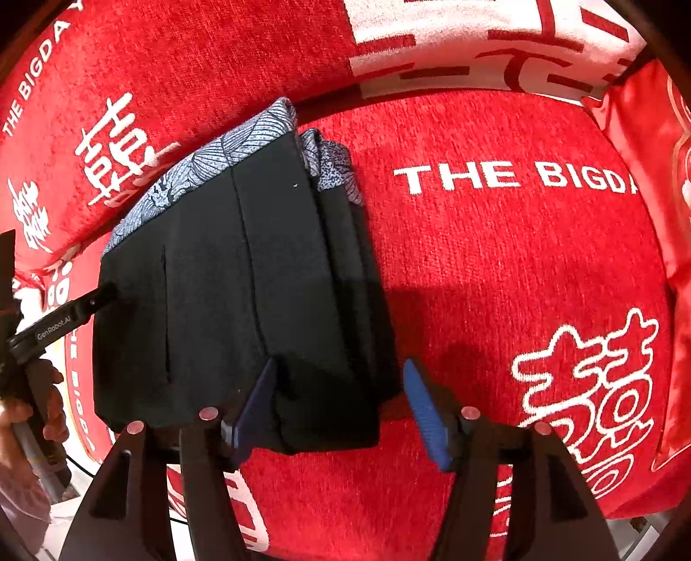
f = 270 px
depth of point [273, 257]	4.9 in
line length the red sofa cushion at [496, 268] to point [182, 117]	11.1 in
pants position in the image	[242, 294]
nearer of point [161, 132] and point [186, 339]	Point [186, 339]
